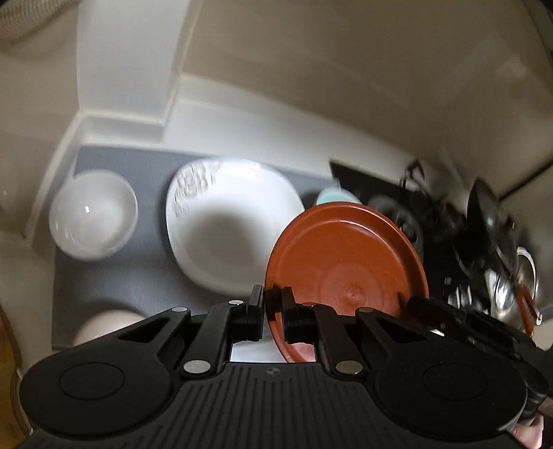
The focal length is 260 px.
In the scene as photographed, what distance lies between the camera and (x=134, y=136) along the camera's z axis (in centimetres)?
34.9

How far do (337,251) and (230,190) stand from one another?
9.77 inches

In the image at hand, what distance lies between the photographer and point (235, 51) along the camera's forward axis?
38.2 cm

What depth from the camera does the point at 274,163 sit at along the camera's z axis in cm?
47.7

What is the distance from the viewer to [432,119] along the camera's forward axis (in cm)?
54.5

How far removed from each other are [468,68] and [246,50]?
19.90 inches

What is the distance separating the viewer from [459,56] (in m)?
0.359

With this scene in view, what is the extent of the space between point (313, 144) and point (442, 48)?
1.254 ft

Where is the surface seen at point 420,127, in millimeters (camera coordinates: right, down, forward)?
(390, -280, 576)

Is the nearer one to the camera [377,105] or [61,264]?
[61,264]

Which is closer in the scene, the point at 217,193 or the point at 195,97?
the point at 217,193

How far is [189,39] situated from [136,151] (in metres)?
0.207

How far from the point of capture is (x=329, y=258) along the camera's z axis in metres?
0.178

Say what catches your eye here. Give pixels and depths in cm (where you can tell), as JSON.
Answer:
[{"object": "red-brown plate", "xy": [346, 266], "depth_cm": 18.1}, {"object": "grey mat", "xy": [104, 280], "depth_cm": 26.1}, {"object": "beige bowl", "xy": [104, 325], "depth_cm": 21.5}, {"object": "blue-patterned white bowl", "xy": [93, 221], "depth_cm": 27.6}, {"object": "light-blue bowl", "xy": [335, 197]}]

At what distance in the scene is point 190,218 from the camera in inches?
13.29

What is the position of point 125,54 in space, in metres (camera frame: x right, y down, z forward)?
(-0.192, -0.229, 0.235)

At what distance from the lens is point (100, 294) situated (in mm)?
252

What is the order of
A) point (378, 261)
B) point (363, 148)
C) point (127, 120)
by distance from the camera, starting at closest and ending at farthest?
1. point (378, 261)
2. point (127, 120)
3. point (363, 148)
